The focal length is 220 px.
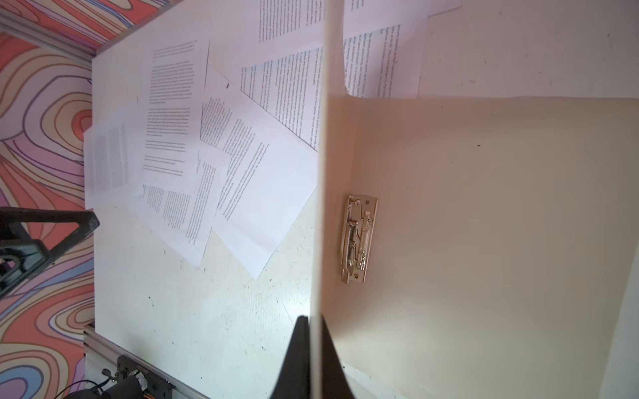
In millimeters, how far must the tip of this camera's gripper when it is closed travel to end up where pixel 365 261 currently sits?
186

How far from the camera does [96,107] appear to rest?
1.983 feet

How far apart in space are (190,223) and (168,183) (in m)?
0.10

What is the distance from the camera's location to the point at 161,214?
467mm

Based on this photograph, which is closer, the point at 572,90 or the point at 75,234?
the point at 572,90

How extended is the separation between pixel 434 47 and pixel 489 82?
0.07 meters

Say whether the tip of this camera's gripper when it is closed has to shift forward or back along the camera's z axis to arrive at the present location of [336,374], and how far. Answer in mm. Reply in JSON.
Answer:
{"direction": "back", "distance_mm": 31}

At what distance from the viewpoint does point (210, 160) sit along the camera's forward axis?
15.79 inches

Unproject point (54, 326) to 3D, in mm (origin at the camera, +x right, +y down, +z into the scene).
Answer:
(-668, 313, 586)

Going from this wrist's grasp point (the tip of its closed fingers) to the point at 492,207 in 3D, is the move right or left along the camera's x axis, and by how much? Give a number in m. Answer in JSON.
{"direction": "right", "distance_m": 0.178}

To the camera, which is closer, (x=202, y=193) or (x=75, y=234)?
(x=75, y=234)

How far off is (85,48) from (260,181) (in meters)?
0.71

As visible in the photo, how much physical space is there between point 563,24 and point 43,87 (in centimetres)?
98.8

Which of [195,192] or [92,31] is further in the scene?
[92,31]

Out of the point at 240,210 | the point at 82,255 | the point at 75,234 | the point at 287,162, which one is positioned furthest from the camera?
the point at 82,255

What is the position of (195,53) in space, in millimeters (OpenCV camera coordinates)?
(-212, -257, 422)

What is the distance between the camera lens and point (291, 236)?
32.5cm

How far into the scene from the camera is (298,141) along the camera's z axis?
1.049 feet

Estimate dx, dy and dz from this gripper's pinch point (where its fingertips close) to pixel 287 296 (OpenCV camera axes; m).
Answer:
(-0.030, 0.084, 0.234)

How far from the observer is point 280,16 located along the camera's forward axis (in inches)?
13.19

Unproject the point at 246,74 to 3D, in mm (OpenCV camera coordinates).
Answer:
(-102, -190, 365)

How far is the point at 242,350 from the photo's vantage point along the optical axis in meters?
0.37

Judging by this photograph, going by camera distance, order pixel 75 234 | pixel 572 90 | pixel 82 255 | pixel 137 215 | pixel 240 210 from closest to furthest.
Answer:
1. pixel 572 90
2. pixel 75 234
3. pixel 240 210
4. pixel 137 215
5. pixel 82 255

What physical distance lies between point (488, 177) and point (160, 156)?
549 mm

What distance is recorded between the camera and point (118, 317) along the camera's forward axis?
0.55 meters

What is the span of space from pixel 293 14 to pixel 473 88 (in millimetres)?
258

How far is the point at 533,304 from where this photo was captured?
0.20 m
